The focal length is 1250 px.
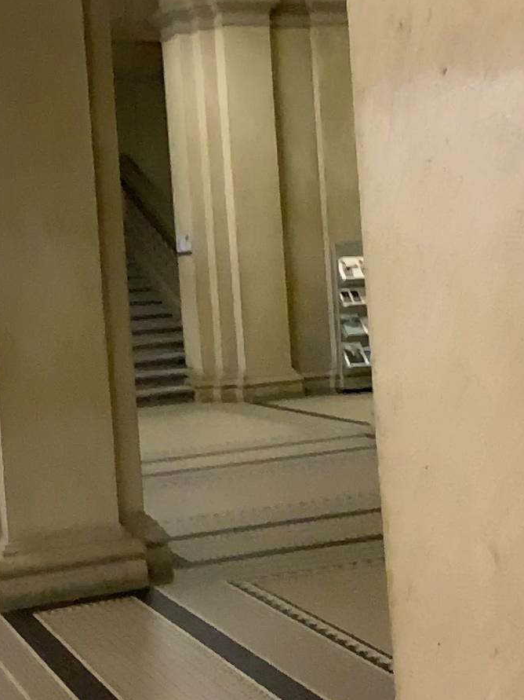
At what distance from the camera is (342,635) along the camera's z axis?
4.83 meters

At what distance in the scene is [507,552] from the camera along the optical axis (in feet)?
6.01

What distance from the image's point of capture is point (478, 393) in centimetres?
186

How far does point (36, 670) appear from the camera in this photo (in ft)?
15.1

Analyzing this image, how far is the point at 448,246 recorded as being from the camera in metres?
1.89

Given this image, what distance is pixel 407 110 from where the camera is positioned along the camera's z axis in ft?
6.39
